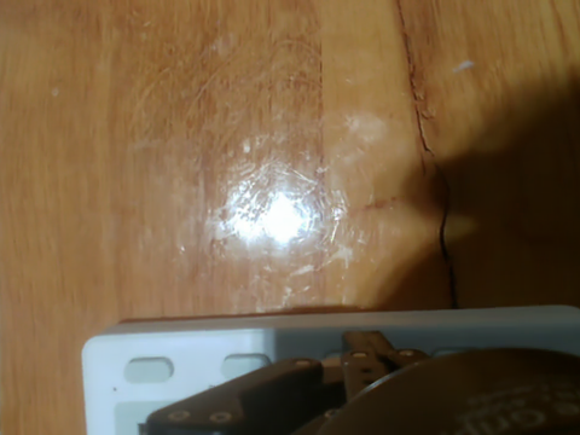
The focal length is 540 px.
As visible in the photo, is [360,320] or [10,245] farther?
[10,245]

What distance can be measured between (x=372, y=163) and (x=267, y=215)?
55mm

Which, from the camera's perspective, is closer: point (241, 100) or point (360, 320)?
point (360, 320)

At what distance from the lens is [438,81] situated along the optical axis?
0.821 ft

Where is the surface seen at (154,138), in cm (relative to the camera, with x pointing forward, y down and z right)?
(26.3, -3.8, -6.6)

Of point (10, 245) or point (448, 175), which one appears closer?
point (448, 175)

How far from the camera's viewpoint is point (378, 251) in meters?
0.26

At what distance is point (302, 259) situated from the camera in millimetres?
258

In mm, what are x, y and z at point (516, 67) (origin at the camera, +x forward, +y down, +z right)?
(247, -67, 100)

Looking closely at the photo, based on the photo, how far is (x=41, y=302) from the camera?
270 millimetres

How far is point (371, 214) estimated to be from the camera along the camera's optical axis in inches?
10.02

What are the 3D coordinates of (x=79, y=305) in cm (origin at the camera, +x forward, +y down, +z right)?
(26.9, 4.4, -10.5)

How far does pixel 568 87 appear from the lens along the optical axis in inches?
9.66

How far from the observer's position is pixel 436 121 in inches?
9.87

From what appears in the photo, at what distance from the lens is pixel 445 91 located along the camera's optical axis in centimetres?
25.0

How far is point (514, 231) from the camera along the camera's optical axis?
0.816ft

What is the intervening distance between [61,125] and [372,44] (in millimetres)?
155

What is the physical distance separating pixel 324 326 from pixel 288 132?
9.2 centimetres

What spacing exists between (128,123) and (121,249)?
0.202 ft

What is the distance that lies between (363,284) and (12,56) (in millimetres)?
206

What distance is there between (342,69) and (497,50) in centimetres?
6.8
